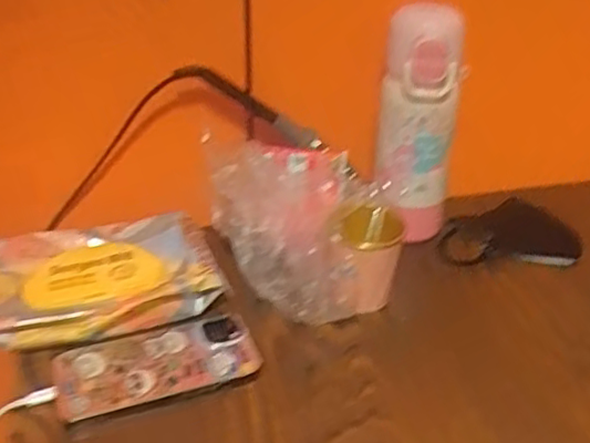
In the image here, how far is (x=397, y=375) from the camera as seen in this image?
0.52m

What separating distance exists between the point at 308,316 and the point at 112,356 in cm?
15.9

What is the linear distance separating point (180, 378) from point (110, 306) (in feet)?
0.29

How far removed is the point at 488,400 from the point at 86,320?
0.32 meters

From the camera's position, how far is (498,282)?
0.62 metres

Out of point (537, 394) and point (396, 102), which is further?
point (396, 102)

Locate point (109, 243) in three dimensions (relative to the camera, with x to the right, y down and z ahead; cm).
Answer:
(-17.0, 2.0, 62.4)

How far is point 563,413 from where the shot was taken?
19.41 inches

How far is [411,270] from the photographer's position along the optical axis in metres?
0.64

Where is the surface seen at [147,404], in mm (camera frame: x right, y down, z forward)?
(-108, 134, 498)

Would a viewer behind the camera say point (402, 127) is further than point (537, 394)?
Yes

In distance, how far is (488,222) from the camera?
0.69m

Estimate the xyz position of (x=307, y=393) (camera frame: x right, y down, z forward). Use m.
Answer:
(0.009, 0.129, 0.509)

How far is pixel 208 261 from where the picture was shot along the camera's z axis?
575 mm

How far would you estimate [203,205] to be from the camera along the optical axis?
0.73 metres

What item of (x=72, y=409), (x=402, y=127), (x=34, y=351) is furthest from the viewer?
(x=402, y=127)

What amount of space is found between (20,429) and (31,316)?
9.4 centimetres

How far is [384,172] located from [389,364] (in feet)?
0.61

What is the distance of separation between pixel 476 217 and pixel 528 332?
16.6cm

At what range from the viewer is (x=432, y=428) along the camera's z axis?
47.8cm

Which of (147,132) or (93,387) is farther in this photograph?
(147,132)

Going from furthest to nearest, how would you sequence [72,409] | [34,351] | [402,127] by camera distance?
[402,127] → [34,351] → [72,409]

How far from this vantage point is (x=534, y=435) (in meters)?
0.48
